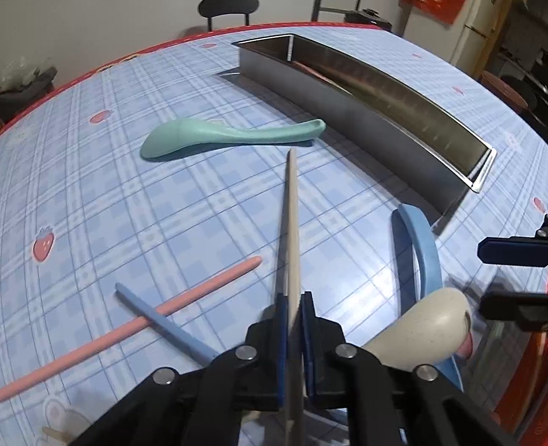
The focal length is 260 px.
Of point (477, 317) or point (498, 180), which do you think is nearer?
point (477, 317)

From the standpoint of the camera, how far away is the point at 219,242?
14.9 cm

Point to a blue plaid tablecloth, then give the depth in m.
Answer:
(130, 202), 0.162 m

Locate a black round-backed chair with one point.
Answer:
(225, 7)

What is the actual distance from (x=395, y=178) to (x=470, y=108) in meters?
0.30

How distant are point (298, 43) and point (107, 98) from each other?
25.2cm

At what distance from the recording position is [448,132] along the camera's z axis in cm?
20.2

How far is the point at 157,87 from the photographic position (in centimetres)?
25.8

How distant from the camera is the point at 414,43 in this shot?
4.516 ft

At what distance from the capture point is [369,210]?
16.9 centimetres

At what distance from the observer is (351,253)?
0.489 feet

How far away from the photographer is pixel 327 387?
6.3 cm

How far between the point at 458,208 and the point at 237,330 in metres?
0.19

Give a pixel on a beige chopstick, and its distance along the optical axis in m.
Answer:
(291, 227), 0.144 m

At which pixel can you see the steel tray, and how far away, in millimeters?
[376,134], 184 millimeters

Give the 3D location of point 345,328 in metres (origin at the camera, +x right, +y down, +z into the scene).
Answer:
(0.037, 0.054, 0.124)

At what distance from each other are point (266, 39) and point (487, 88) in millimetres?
1053

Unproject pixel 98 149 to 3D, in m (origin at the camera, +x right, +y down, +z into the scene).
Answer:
(-0.161, -0.069, 0.194)

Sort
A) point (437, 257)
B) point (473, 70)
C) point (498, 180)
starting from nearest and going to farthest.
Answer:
1. point (437, 257)
2. point (498, 180)
3. point (473, 70)

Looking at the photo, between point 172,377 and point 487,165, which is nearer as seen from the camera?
point 172,377

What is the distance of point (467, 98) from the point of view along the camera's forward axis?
342 mm
